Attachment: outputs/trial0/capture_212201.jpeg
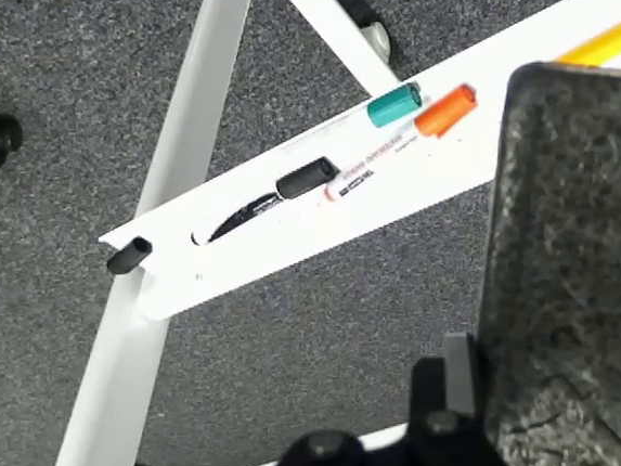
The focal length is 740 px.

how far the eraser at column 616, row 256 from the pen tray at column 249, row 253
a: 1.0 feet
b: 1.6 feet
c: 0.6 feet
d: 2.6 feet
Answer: b
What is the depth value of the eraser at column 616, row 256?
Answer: 0.5 feet
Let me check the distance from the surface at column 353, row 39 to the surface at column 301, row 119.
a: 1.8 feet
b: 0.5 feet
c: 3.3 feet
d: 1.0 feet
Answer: d
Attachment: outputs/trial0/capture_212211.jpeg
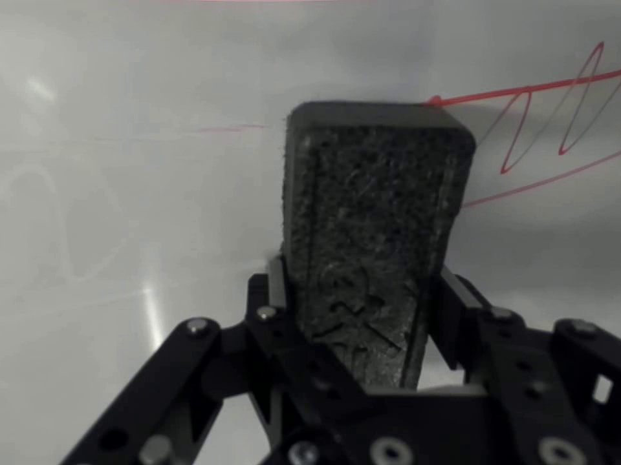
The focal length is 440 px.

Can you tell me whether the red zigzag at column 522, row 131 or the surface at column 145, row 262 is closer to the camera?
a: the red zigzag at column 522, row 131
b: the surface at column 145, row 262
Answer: b
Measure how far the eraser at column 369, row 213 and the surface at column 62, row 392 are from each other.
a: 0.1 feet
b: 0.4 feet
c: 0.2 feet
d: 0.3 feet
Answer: b
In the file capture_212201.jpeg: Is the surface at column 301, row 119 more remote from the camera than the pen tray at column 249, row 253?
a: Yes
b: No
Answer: a
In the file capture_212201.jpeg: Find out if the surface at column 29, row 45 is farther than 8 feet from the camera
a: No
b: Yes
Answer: a
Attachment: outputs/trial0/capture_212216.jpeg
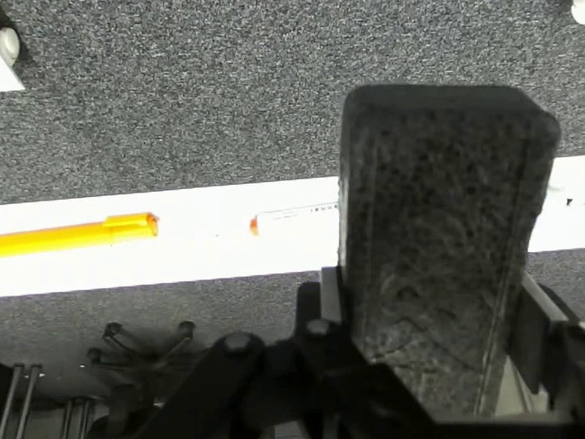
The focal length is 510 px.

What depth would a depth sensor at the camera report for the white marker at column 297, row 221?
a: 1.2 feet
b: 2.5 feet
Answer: a
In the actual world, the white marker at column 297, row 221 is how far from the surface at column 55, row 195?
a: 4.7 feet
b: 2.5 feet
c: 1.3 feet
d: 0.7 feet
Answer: a
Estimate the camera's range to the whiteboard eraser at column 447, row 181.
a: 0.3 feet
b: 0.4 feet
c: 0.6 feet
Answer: b
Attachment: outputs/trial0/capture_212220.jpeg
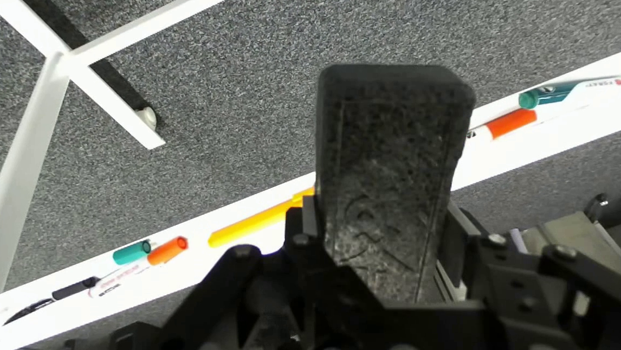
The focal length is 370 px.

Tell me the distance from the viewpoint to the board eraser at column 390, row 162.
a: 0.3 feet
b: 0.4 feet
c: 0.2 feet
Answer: b
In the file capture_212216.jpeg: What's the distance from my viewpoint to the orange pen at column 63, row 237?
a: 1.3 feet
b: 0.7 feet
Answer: a
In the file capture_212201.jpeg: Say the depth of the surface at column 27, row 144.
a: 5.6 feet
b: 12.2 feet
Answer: a
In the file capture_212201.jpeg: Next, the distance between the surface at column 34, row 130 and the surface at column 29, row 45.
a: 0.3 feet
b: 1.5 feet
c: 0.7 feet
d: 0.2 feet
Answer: c
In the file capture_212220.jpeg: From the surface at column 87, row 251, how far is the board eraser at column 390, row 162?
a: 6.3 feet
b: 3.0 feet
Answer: a
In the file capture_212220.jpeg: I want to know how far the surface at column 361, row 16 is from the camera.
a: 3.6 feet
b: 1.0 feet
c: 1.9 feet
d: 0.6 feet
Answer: a
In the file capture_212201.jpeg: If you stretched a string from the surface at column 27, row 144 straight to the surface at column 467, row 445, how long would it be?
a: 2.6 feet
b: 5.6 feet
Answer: b
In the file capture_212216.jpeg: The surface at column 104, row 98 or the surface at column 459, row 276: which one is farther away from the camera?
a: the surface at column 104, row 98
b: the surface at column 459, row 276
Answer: a
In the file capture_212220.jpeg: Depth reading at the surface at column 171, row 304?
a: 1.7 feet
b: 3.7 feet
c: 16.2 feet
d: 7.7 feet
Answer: d
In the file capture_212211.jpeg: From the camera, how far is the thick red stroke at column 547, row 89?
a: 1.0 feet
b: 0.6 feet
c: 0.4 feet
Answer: b
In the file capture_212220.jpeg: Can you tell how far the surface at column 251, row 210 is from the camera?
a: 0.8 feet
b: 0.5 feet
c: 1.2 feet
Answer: c
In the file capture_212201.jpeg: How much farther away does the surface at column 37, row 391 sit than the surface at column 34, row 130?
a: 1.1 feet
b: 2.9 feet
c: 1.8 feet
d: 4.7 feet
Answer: b
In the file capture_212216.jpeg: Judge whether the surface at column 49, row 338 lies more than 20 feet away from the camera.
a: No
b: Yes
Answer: a
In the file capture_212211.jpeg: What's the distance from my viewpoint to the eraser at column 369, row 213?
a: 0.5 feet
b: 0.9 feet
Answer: a
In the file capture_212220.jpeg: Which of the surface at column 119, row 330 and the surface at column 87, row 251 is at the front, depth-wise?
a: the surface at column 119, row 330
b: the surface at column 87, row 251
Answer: b
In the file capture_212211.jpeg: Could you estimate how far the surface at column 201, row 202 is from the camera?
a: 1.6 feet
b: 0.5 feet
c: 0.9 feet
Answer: b
